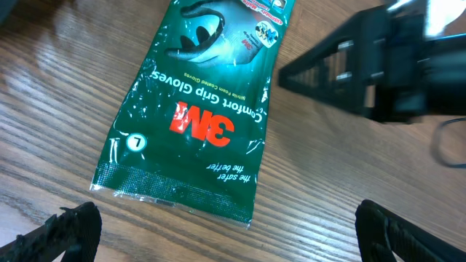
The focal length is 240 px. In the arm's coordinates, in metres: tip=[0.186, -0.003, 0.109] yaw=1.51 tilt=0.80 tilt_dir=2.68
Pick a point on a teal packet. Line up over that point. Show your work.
Teal packet: pixel (183, 149)
Spot straight below the gripper: (179, 204)
Error right in the image ≈ -0.001 m
Error up in the image ≈ 0.046 m
Image right, in the arm's axes = (cos(yaw), sin(yaw)) = (cos(1.51), sin(1.51)) = (0.061, 0.998)
Image up, in the arm's axes = (-sin(yaw), cos(yaw)) = (-0.998, 0.061)
Move = error right × image right + error up × image up = -0.001 × (0.061, 0.998) + 0.046 × (-0.998, 0.061) = (-0.046, 0.002) m
New position = tip + move = (0.186, -0.003) + (-0.046, 0.002) = (0.140, -0.001) m
Length of the move = √((-0.046)² + 0.002²) = 0.046 m
Lined up before moving (within 0.02 m)? 0.046 ≥ 0.02, so no
